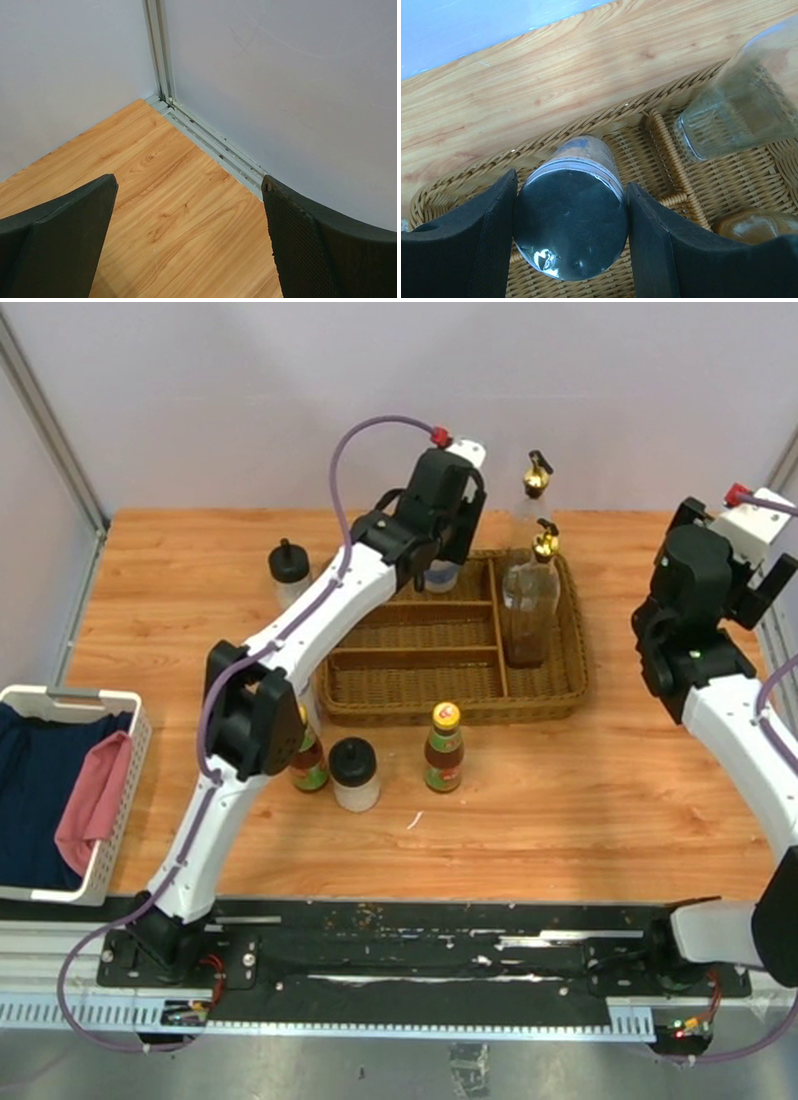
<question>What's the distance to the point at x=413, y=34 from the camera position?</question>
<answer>0.286 m</answer>
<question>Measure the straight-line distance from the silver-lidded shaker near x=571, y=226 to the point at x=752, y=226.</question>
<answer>0.204 m</answer>
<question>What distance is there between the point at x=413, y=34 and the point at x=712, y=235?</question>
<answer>0.354 m</answer>
